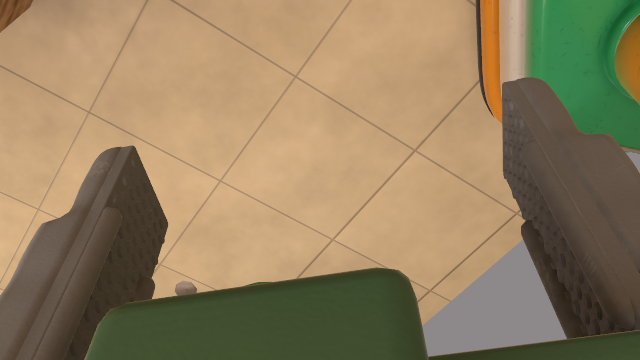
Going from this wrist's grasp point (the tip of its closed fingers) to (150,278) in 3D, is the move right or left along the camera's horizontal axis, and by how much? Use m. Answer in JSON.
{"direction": "left", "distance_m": 0.043}

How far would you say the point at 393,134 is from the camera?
1.338 meters

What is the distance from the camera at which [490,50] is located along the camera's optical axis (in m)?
1.082

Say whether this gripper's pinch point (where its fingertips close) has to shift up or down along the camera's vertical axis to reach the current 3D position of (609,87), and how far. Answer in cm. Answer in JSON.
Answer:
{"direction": "up", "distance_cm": 14.2}

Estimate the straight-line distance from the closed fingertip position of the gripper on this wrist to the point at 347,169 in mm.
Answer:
1237

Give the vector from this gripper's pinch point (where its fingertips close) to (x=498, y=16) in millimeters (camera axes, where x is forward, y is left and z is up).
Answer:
(882, -315, 283)

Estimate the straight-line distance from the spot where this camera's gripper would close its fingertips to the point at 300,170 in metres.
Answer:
1.237

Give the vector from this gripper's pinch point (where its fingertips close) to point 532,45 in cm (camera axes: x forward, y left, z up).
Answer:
(75.9, -33.0, 20.4)

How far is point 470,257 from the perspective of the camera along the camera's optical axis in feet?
5.109

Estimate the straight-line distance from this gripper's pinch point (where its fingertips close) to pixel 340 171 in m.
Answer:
1.239

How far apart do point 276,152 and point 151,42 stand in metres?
0.363

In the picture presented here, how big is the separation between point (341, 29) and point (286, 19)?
4.44 inches

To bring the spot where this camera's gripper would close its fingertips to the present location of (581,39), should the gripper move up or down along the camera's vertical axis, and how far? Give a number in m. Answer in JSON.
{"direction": "up", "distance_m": 0.207}

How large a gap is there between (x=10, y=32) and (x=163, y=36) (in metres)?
0.309

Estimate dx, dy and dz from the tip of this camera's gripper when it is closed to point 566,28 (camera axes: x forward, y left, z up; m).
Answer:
(0.726, -0.369, 0.222)

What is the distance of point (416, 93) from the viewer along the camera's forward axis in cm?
127.9

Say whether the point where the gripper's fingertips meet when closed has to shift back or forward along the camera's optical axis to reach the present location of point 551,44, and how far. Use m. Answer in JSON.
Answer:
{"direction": "forward", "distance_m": 0.741}

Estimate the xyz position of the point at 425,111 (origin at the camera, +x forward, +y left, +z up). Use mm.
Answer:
(1304, -234, 152)

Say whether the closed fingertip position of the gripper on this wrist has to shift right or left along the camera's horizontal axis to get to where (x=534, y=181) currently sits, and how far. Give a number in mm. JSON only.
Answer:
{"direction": "right", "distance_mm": 46}

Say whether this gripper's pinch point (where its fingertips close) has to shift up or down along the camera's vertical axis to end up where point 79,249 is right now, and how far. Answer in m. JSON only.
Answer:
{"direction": "down", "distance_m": 0.020}
